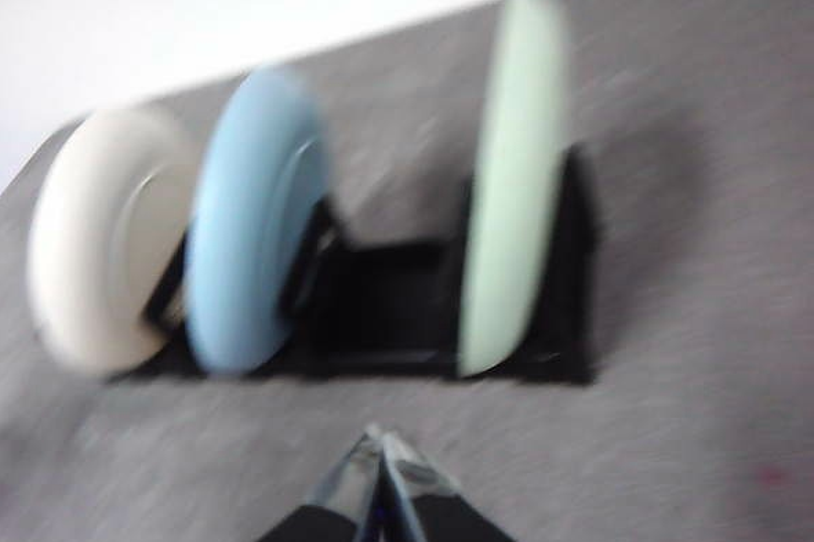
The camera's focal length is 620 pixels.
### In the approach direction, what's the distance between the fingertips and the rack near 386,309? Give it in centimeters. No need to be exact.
Approx. 31 centimeters.

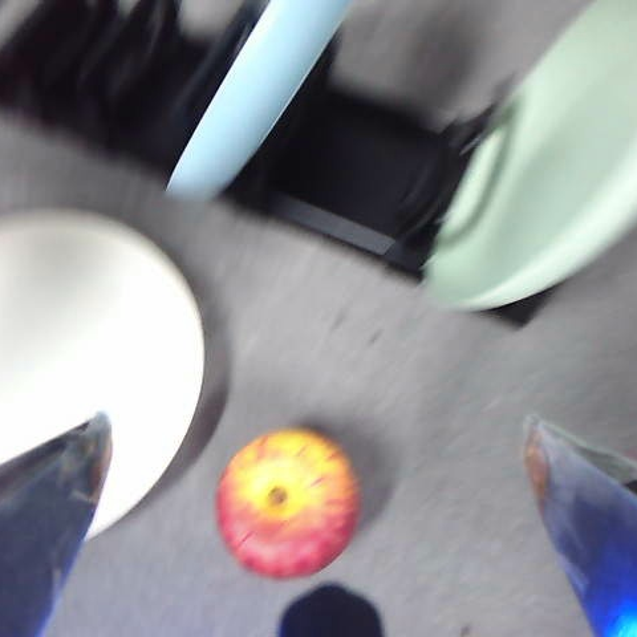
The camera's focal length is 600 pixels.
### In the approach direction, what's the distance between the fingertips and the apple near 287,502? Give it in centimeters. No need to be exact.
Approx. 11 centimeters.

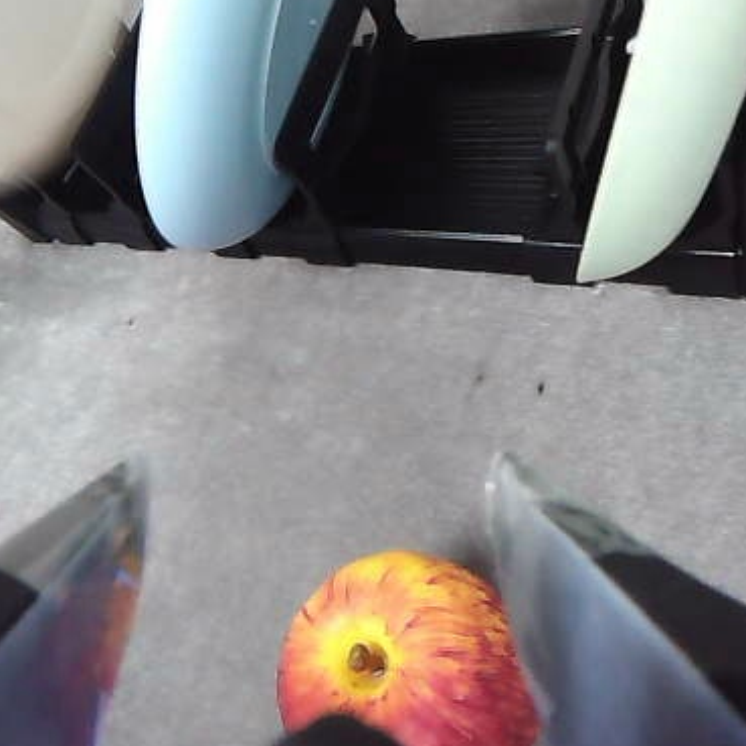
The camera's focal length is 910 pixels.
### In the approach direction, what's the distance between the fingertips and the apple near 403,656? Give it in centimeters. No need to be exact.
Approx. 8 centimeters.

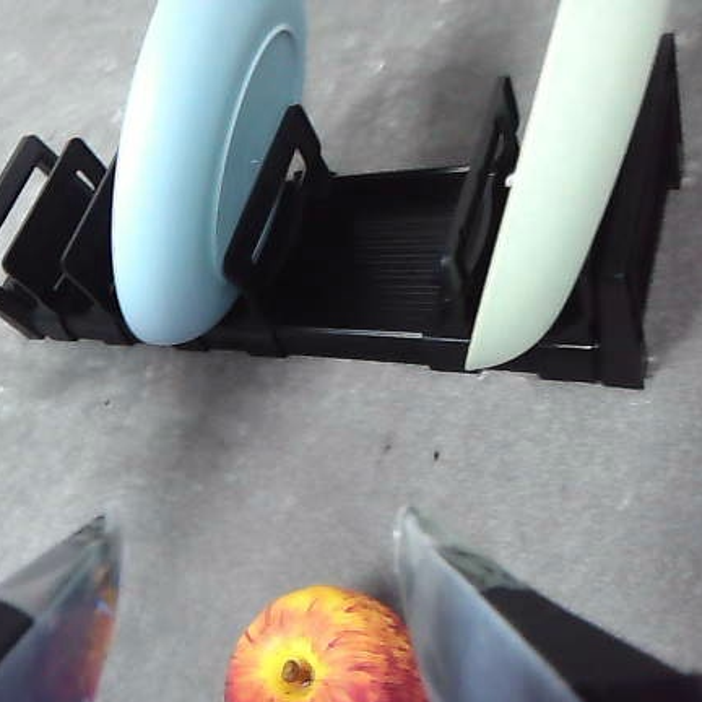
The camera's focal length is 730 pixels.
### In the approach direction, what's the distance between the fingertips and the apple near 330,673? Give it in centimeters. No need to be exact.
Approx. 8 centimeters.

